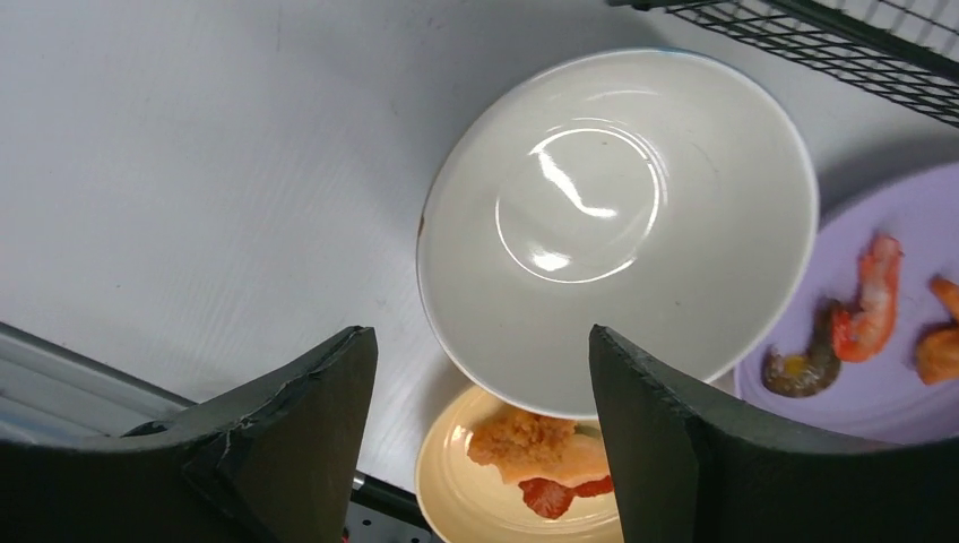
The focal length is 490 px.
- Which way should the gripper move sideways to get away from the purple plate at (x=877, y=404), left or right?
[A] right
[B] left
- B
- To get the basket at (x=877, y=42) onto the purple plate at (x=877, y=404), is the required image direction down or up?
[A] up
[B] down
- B
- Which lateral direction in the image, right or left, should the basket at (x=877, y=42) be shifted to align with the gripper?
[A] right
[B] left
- B
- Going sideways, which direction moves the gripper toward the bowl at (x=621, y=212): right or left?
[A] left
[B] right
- B
